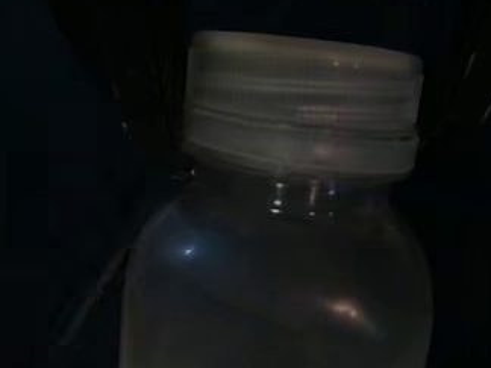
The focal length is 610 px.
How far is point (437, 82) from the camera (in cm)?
8.6
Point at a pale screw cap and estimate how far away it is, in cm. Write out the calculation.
Position in the image: (303, 105)
Edges: (184, 99), (415, 120)
Size in pixels = √((415 − 184)² + (120 − 99)²) = 232 px
Physical size ≈ 3.3 cm
Depth = focal length × physical size / size in pixels = 610 × 3.3 / 232 = 8.7 cm
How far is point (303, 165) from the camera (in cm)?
8.5
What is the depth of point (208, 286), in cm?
9.4
